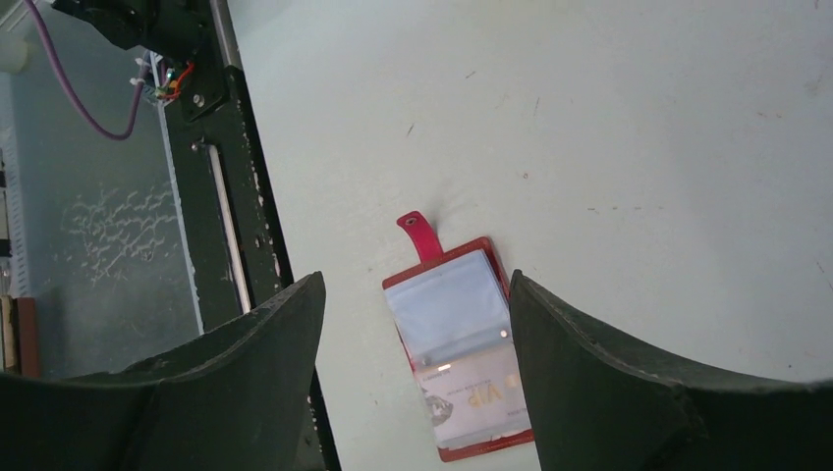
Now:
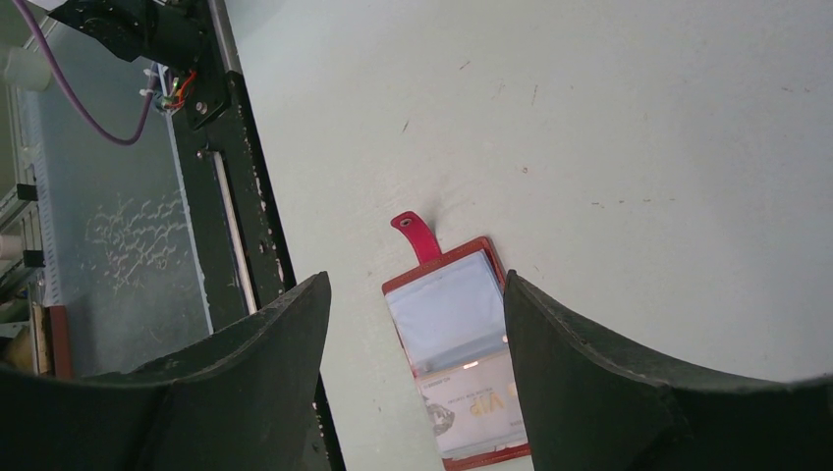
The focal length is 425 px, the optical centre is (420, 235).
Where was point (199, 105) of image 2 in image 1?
[196, 98]
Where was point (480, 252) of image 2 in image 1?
[480, 251]
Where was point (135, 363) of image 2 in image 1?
[113, 357]
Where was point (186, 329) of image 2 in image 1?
[172, 322]
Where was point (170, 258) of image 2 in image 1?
[157, 250]
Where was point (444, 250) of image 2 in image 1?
[445, 249]
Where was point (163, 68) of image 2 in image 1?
[157, 58]
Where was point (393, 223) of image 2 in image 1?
[399, 221]
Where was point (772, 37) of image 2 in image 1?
[750, 68]
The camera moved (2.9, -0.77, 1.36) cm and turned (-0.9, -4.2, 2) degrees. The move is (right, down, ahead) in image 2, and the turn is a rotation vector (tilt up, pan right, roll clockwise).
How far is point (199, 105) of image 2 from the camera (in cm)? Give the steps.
Same point in image 1: (196, 98)
Lens distortion: small
Without the rotation = (196, 98) rotated by (0.9, 4.2, -2) degrees = (229, 103)
Parallax in x = 229 - 199 = 30 px
Pixels from centre = 229 - 420 = -191 px
Depth = (focal length * move right - pixels from centre * move ahead) / parallax = (425 * 2.9 - (-191) * 1.36) / 30 = (1232.5 - (-259.76)) / 30 = 1492.26 / 30 = 49.7 cm
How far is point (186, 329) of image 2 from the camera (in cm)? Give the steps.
Same point in image 1: (172, 322)
Lens distortion: small
Without the rotation = (172, 322) rotated by (0.9, 4.2, -2) degrees = (216, 320)
Parallax in x = 216 - 186 = 30 px
Pixels from centre = 216 - 420 = -204 px
Depth = (focal length * move right - pixels from centre * move ahead) / parallax = (425 * 2.9 - (-204) * 1.36) / 30 = (1232.5 - (-277.44)) / 30 = 1509.94 / 30 = 50.3 cm
